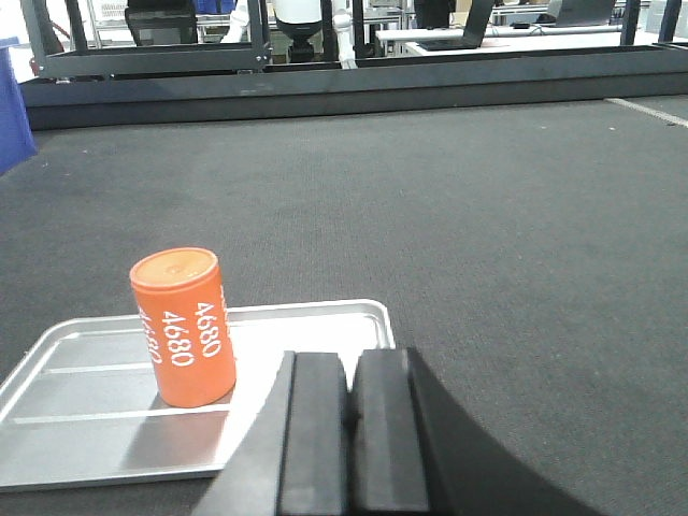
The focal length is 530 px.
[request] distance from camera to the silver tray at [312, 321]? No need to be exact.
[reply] 376 mm
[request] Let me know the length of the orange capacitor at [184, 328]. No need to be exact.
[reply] 91 mm
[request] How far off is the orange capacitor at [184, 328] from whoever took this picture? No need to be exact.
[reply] 282 mm
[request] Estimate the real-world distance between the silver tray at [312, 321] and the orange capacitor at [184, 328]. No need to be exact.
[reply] 113 mm
